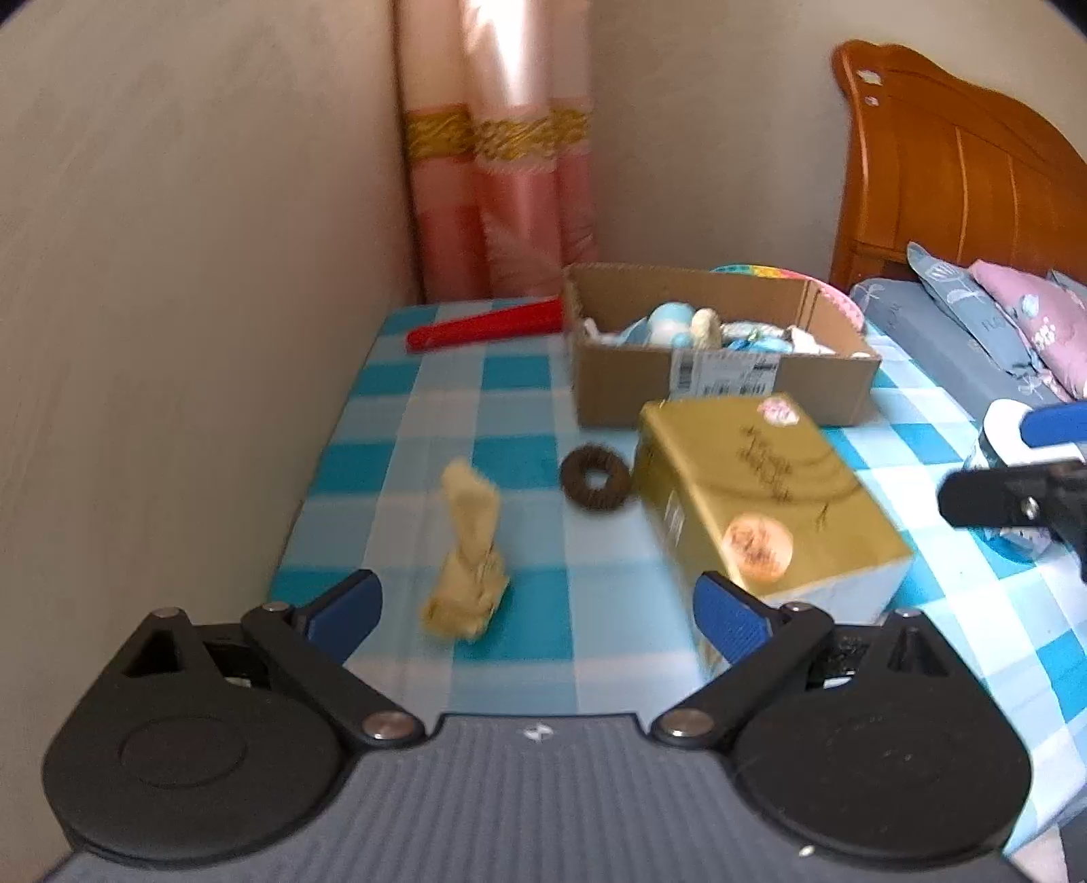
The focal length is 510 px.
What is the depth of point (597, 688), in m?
0.204
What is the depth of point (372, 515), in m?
0.290
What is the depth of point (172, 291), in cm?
16.7
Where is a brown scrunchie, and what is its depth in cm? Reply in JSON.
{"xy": [590, 458], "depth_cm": 30.3}
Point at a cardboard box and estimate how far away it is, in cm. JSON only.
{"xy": [617, 381], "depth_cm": 31.6}
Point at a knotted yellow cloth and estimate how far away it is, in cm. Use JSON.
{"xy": [473, 581], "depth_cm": 22.6}
